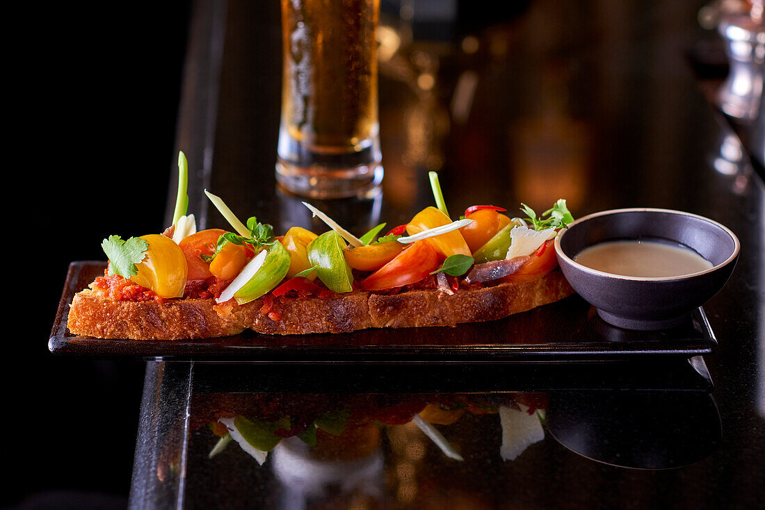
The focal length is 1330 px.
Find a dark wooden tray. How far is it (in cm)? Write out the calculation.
Position in the image: (406, 344)
Edges: (53, 335), (713, 340)
Apparent size = sqrt((713 - 53)^2 + (340 - 335)^2) = 660 px
Real size ≈ 31.0 cm
Depth = focal length * real size / apparent size = 1330 * 31.0 / 660 = 62.5 cm
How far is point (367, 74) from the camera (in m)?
0.782
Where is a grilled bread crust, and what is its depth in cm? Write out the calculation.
Position in the image: (308, 313)
Edges: (67, 324), (572, 290)
Apparent size = sqrt((572 - 67)^2 + (324 - 290)^2) = 506 px
Real size ≈ 23.8 cm
Depth = focal length * real size / apparent size = 1330 * 23.8 / 506 = 62.6 cm
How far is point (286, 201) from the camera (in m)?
0.808
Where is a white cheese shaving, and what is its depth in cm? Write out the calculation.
Position in the image: (435, 231)
Edges: (398, 242), (472, 220)
Apparent size = sqrt((472 - 398)^2 + (242 - 220)^2) = 77 px
Real size ≈ 3.6 cm
Depth = focal length * real size / apparent size = 1330 * 3.6 / 77 = 62.2 cm
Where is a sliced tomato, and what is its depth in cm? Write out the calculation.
Position in the image: (404, 267)
Edges: (362, 288), (435, 251)
Apparent size = sqrt((435 - 362)^2 + (288 - 251)^2) = 82 px
Real size ≈ 3.8 cm
Depth = focal length * real size / apparent size = 1330 * 3.8 / 82 = 61.6 cm
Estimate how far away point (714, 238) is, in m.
0.638
